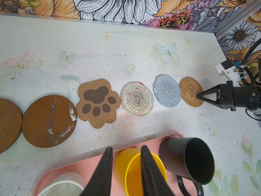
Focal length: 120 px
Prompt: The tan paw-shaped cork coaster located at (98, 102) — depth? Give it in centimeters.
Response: approx. 32.4 cm

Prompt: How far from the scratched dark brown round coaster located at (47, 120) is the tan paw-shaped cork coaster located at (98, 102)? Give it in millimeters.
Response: approx. 119 mm

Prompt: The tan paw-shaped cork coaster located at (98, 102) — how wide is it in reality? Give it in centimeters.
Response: approx. 11.5 cm

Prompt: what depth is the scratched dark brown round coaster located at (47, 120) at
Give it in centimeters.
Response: approx. 27.1 cm

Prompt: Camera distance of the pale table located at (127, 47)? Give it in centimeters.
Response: approx. 42.8 cm

